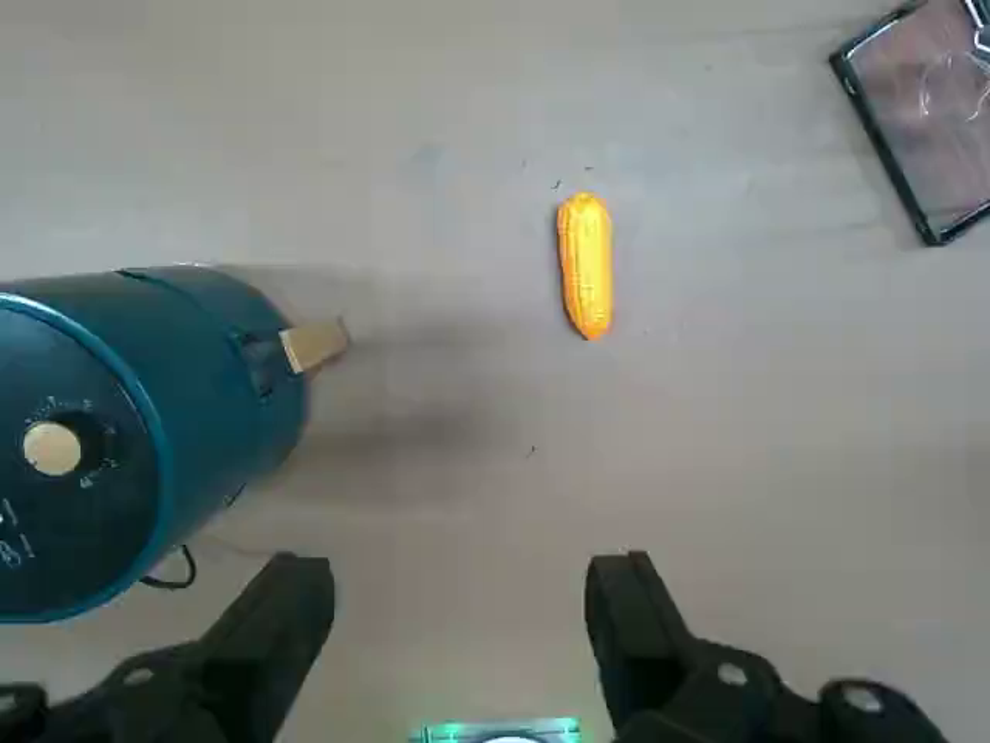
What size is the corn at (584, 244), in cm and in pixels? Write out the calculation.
Actual span ≈ 13.3 cm
Edge pixels: (583, 192), (587, 338)
Apparent span = √((587 − 583)² + (338 − 192)²) = 146 px
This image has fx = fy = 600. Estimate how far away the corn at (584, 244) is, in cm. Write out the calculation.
Distance from the camera = focal length × actual span / apparent span = 600 × 13.3 / 146 = 54.7 cm
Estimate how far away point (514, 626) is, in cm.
66.0
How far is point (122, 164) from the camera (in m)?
0.563
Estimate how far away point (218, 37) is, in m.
0.540
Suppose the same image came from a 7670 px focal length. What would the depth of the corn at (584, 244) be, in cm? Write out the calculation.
Distance from the camera = focal length × actual span / apparent span = 7670 × 13.3 / 146 = 698.7 cm
